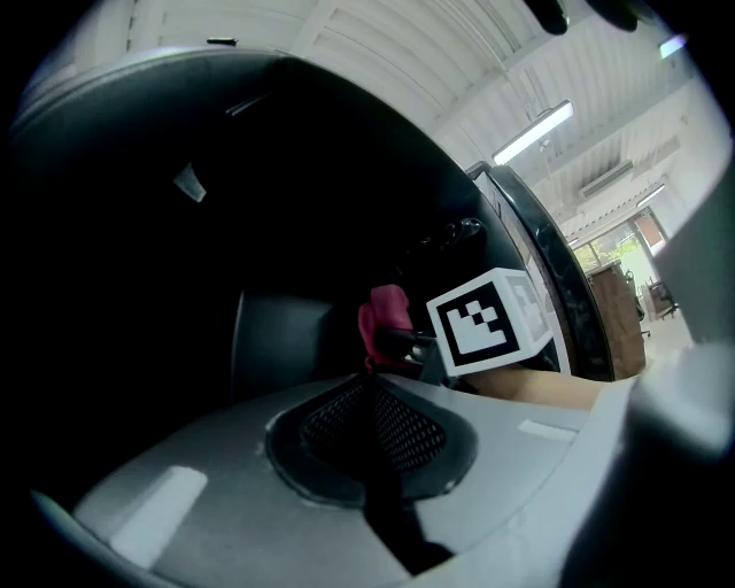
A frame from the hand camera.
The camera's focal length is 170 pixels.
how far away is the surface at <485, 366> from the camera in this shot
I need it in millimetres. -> 105
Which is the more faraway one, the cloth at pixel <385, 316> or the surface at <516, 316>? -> cloth at pixel <385, 316>
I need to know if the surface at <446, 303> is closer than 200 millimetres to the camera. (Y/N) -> Y
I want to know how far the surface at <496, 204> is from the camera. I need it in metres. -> 0.225
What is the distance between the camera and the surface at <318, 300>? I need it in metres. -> 0.349
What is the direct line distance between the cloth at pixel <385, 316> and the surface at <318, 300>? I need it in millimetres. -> 165
